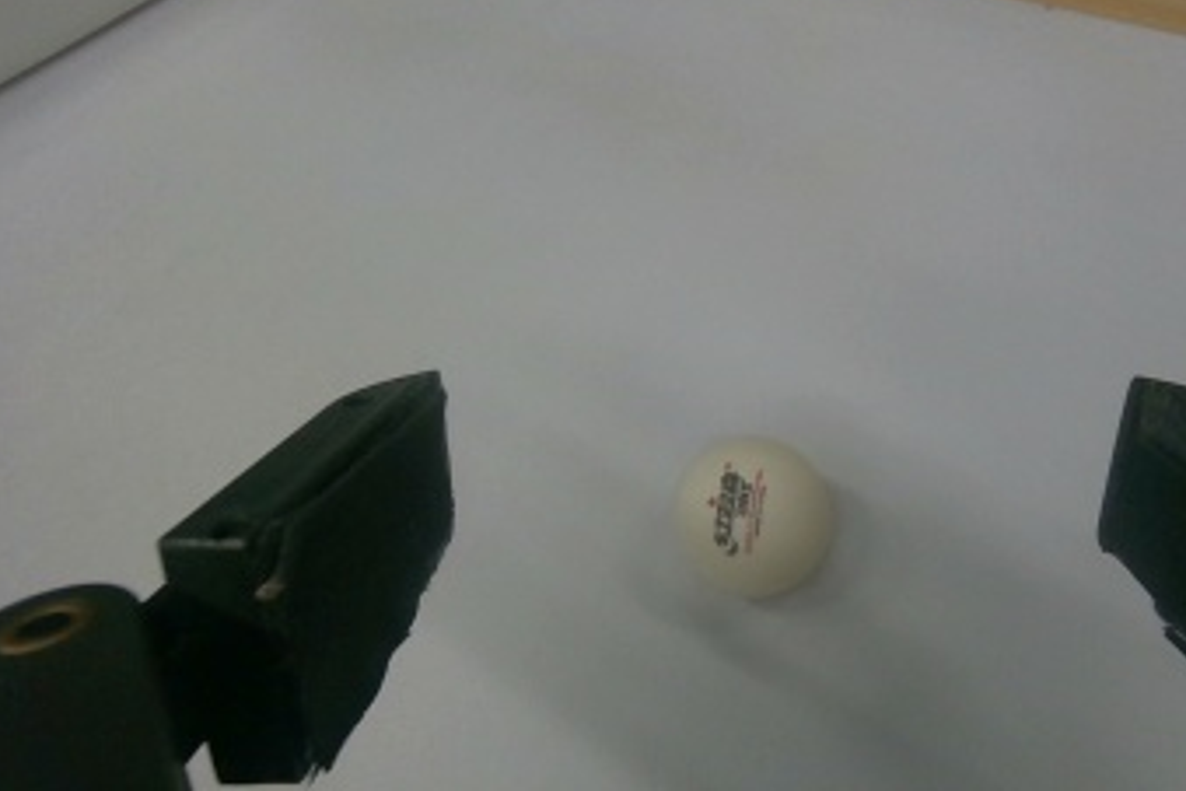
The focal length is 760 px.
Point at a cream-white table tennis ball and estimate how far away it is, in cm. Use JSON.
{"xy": [753, 509], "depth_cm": 17.5}
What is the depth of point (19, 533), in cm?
22.8
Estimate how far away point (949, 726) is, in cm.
18.2
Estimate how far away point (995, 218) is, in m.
0.27
